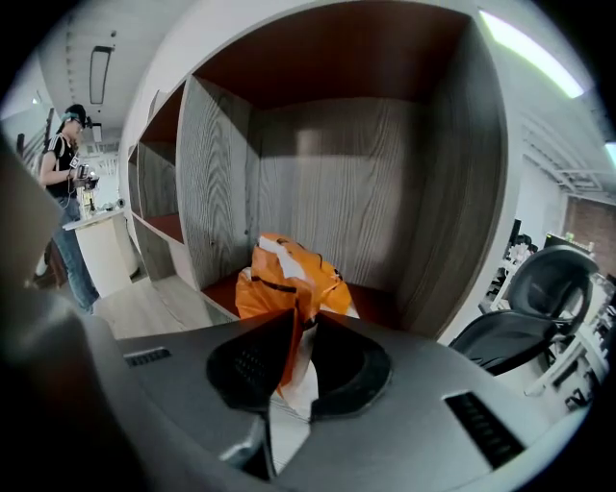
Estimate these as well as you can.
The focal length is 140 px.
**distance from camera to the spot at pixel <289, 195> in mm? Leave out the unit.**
223

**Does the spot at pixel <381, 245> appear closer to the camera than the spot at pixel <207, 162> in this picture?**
no

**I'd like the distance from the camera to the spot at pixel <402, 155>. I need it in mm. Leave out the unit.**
145

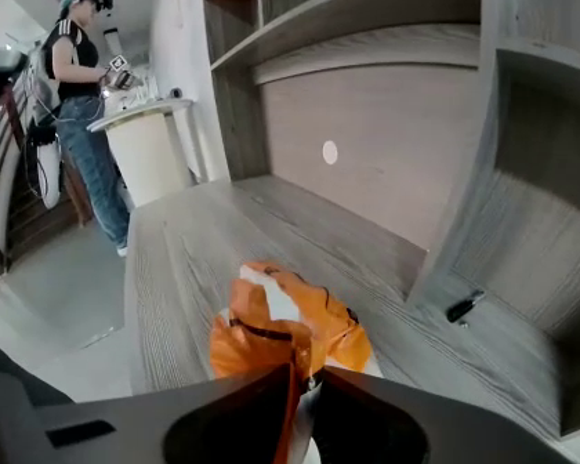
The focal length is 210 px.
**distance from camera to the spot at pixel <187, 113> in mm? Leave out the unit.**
1489

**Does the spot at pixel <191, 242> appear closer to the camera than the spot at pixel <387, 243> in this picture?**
no

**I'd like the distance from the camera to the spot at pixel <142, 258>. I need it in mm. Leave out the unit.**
360

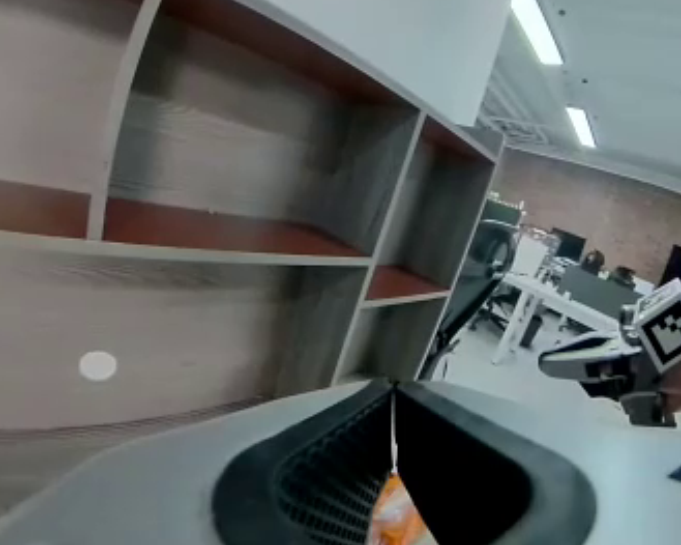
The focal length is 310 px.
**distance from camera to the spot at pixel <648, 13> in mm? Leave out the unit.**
1036

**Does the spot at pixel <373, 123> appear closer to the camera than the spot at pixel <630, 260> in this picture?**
yes

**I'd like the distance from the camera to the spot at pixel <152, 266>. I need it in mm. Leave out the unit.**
376

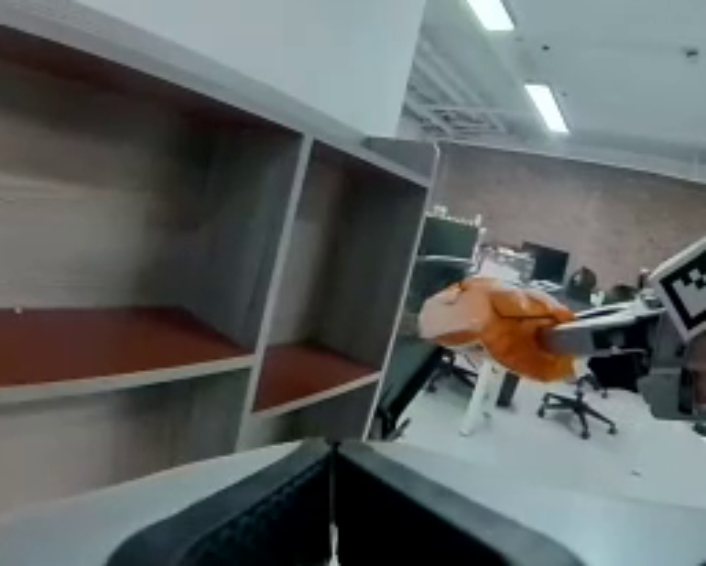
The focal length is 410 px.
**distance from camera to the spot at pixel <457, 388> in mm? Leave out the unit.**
3421

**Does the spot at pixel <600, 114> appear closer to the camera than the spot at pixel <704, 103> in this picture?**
no

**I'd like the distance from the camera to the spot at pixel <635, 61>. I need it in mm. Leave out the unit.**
2674

